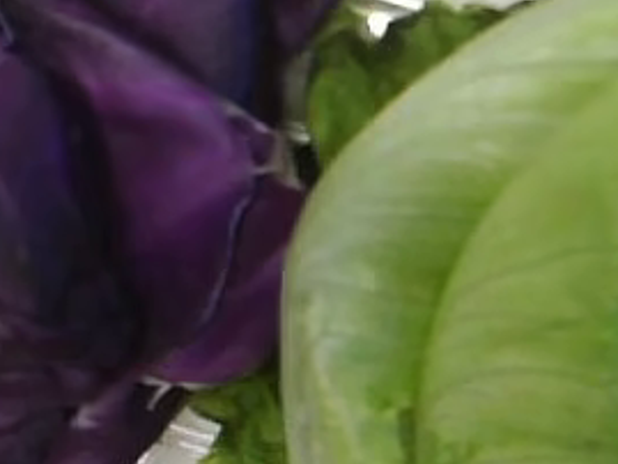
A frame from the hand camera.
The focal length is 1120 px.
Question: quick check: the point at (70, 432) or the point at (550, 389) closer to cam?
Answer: point at (550, 389)

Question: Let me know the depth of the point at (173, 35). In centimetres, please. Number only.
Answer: 16.1

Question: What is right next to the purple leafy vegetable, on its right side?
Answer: A pale green leafy vegetable is next to it on the right.

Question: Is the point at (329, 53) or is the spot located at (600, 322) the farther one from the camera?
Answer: point at (329, 53)

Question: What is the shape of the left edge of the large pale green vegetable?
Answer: Smooth and curved

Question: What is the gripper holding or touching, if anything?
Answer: No gripper is visible

